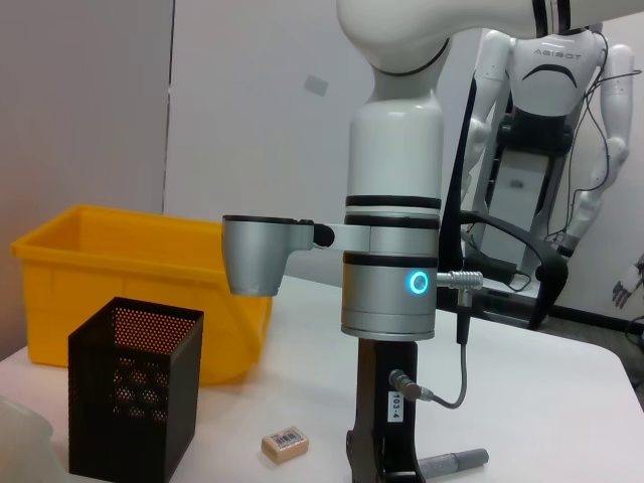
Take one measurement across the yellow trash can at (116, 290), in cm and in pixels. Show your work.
Actual size ≈ 23.2 cm
Opposite edges: (23, 279), (270, 310)
Size in pixels = √((270 − 23)² + (310 − 279)²) = 249 px
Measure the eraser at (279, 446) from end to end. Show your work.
Actual size ≈ 3.5 cm
Opposite edges: (264, 453), (305, 436)
Size in pixels = √((305 − 264)² + (453 − 436)²) = 44 px
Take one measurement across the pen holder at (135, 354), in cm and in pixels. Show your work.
Actual size ≈ 9.4 cm
Opposite edges: (69, 386), (196, 396)
Size in pixels = √((196 − 69)² + (396 − 386)²) = 127 px
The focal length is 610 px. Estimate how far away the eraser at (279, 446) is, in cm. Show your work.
Distance from the camera = focal length × actual size ÷ size in pixels = 610 × 3.5 ÷ 44 = 48.5 cm
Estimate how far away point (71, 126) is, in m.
0.65
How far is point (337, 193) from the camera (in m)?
0.85
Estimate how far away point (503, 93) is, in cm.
230.0
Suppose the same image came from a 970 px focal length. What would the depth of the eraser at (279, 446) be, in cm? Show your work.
Distance from the camera = focal length × actual size ÷ size in pixels = 970 × 3.5 ÷ 44 = 77.2 cm
